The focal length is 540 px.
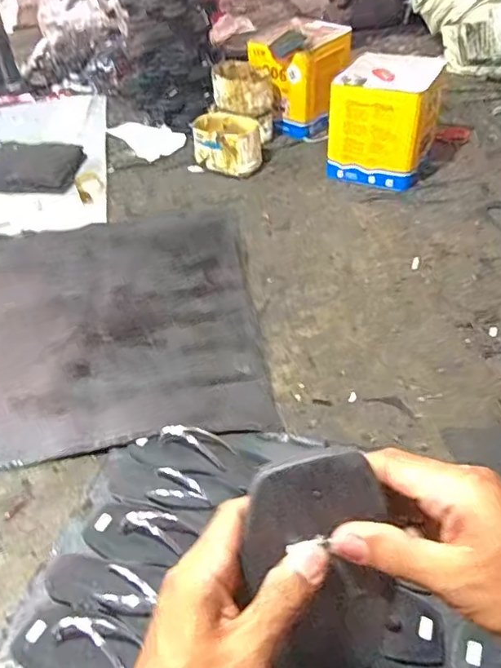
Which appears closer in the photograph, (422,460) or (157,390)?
(422,460)

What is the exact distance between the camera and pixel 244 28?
261.6cm

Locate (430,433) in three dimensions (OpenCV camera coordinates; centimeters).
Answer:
(29.2, 16.2, 89.6)

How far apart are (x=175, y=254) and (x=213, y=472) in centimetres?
61.1

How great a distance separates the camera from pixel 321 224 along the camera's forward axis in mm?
1349

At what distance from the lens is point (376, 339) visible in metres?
1.05

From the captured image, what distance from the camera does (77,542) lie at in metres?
0.76

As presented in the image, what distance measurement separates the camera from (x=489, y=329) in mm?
1087

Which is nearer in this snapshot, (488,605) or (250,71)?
(488,605)

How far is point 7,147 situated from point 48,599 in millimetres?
1328

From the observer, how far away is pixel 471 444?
0.84m

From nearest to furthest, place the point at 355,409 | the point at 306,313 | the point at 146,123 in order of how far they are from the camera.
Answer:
the point at 355,409
the point at 306,313
the point at 146,123

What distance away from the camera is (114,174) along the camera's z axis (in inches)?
60.94

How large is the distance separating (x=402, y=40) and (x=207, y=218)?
138.6 cm

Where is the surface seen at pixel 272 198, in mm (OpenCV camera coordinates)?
(58, -355, 1445)

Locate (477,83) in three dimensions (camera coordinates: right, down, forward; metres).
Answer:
(0.728, -0.804, 1.809)

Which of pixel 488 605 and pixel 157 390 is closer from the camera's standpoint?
pixel 488 605

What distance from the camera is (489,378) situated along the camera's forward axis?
3.275 ft

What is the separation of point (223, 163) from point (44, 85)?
0.96m

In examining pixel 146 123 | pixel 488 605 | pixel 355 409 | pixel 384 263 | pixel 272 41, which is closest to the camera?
pixel 488 605

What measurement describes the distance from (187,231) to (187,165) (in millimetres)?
339

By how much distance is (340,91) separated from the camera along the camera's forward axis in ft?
4.50

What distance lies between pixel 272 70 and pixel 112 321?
3.070 ft
